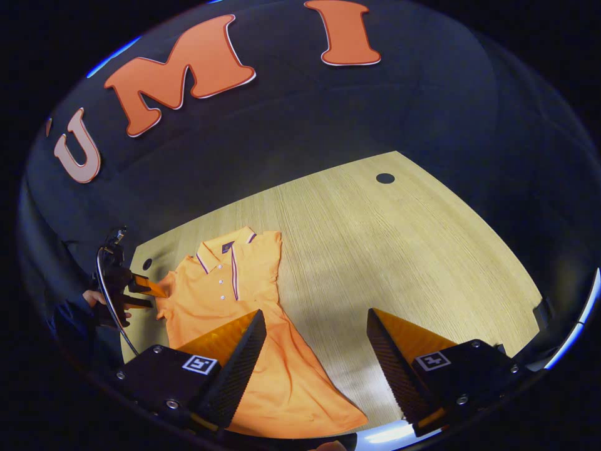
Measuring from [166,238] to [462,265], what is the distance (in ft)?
2.842

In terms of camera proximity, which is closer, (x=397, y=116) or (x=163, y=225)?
(x=397, y=116)

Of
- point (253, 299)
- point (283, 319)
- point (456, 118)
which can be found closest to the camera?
point (283, 319)

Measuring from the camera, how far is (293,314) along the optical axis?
0.322 meters

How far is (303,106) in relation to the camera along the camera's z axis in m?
0.407

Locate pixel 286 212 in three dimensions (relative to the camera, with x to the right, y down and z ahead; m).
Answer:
(-0.037, -0.038, 0.527)

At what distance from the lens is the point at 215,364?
0.065m

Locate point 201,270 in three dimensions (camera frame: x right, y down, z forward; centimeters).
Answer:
(-24.9, 12.6, 44.7)

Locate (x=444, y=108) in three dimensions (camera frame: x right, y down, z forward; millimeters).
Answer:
(457, -441, 408)

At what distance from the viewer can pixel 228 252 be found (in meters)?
0.462

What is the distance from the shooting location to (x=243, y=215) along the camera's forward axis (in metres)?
0.571

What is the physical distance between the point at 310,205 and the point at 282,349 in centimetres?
38.6

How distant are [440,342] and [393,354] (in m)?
0.030

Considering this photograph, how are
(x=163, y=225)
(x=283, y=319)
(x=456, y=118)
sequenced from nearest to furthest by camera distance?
(x=283, y=319) < (x=456, y=118) < (x=163, y=225)

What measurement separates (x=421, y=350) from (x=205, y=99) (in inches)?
21.48

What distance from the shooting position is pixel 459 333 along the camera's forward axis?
20.1 centimetres

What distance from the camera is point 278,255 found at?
1.370 ft

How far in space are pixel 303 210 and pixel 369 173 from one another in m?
0.241

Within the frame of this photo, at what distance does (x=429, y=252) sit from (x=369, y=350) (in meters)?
0.236

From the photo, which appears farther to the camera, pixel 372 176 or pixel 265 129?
pixel 372 176

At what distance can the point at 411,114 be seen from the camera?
452mm

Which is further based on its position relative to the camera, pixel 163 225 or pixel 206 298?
pixel 163 225

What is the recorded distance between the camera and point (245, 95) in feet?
1.144
